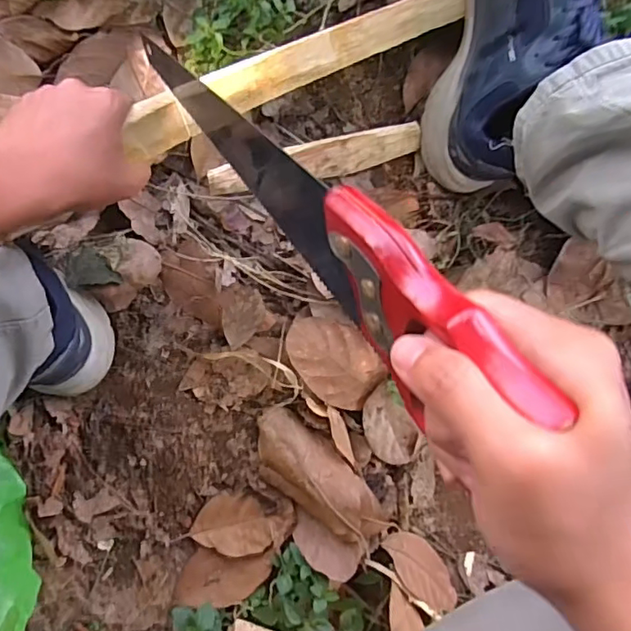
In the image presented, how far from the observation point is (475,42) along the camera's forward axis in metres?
0.512

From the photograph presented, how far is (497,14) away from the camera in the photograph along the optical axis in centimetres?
48.7

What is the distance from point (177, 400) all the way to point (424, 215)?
31.7 centimetres

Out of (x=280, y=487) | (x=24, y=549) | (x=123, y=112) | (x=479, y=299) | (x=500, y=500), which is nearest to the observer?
(x=500, y=500)

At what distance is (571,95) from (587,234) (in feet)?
0.362

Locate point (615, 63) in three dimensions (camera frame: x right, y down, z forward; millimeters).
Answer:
(229, -194, 451)

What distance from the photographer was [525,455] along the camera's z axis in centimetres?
17.8

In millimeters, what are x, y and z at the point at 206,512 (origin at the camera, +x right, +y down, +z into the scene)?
(-113, 204, 575)

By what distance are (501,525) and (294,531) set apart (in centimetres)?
41.3

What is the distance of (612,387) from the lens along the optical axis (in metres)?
0.194

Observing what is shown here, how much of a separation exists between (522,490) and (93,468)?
47.1cm

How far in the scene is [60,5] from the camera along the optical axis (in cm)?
50.6

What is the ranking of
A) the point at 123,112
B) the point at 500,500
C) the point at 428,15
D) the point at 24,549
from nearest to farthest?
the point at 500,500 → the point at 123,112 → the point at 24,549 → the point at 428,15

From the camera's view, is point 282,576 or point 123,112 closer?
point 123,112

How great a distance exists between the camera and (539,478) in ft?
0.582

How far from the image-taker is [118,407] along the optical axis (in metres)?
0.553

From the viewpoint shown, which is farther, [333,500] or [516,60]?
[333,500]

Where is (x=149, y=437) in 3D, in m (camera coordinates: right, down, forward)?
(-0.170, 0.124, 0.561)

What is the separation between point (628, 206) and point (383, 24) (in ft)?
0.815

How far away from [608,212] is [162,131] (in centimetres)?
34.2

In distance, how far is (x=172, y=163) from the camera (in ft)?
1.753

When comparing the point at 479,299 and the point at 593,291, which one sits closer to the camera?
the point at 479,299

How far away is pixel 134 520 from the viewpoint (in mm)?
558
